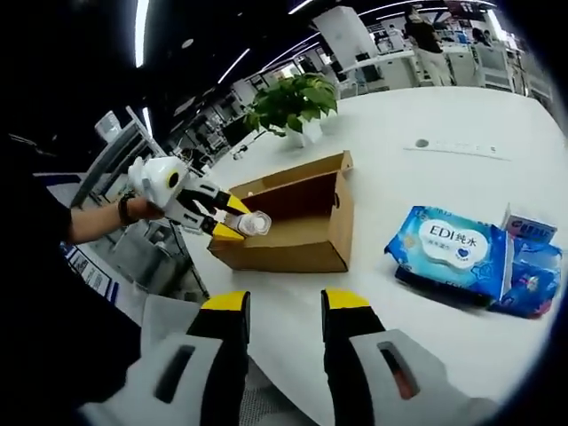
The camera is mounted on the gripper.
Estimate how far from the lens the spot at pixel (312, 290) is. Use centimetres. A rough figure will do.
roughly 29 cm
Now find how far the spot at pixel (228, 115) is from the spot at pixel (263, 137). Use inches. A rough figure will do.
roughly 193 in
